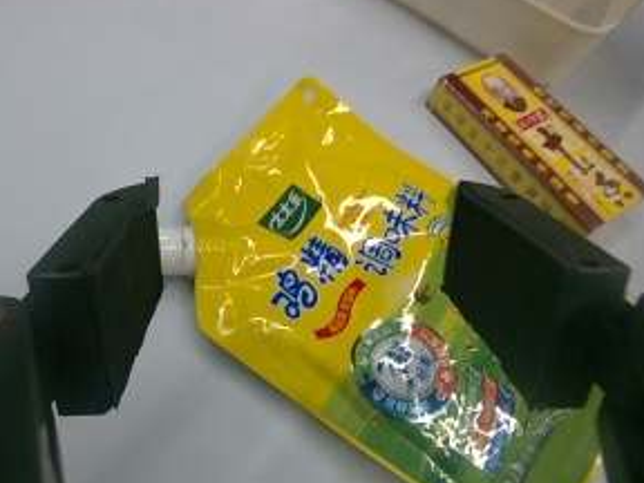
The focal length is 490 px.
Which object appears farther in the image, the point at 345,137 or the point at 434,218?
the point at 345,137

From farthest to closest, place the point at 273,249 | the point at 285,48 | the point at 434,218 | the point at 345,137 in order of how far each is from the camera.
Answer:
the point at 285,48 > the point at 345,137 > the point at 434,218 > the point at 273,249

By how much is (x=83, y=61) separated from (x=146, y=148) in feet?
0.242

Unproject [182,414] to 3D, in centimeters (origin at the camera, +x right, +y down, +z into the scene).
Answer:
(-5.4, 6.7, 18.4)

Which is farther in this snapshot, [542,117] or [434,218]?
[542,117]

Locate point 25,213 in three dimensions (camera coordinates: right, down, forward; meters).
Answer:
(-0.135, -0.013, 0.209)

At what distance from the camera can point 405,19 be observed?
359mm

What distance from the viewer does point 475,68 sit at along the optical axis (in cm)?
30.6

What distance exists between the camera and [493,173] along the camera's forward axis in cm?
29.3

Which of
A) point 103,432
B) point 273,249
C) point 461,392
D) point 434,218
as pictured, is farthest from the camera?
point 434,218

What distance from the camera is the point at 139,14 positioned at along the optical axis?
29.6 centimetres

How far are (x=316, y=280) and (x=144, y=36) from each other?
0.621 feet

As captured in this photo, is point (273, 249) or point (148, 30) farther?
point (148, 30)

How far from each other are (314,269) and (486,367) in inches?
3.22

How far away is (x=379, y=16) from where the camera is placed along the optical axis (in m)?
0.353

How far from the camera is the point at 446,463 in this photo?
7.15 inches

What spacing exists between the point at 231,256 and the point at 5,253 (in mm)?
98

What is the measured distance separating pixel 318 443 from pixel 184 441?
5.2 cm

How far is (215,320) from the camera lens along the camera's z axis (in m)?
0.195

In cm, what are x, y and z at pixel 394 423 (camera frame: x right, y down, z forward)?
(2.7, 6.8, 18.5)

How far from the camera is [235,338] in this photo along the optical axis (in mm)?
193

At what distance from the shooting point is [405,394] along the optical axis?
0.188m

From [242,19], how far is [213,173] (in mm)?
140
